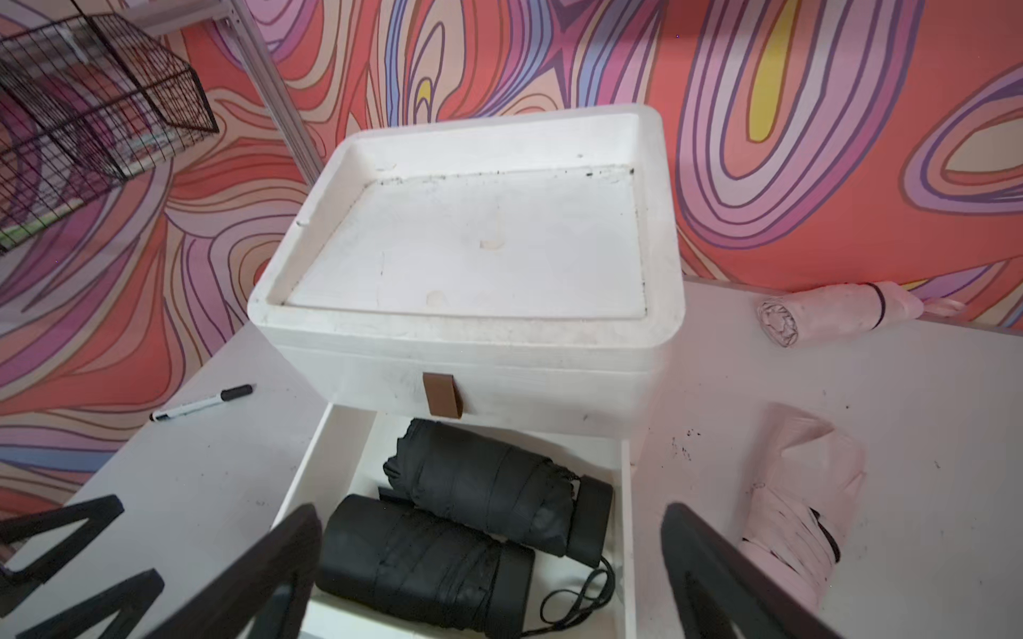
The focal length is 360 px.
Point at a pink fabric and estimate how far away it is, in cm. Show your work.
Pixel: (833, 311)
Edge pixels: (836, 285), (845, 335)
Span in pixels = √((845 − 836)² + (335 − 285)²) = 51 px
Physical span ≈ 5.5 cm
Depth = focal length × physical span ÷ span in pixels = 360 × 5.5 ÷ 51 = 38.8 cm
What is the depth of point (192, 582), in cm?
37.9
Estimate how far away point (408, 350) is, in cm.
21.5
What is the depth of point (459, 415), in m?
0.245
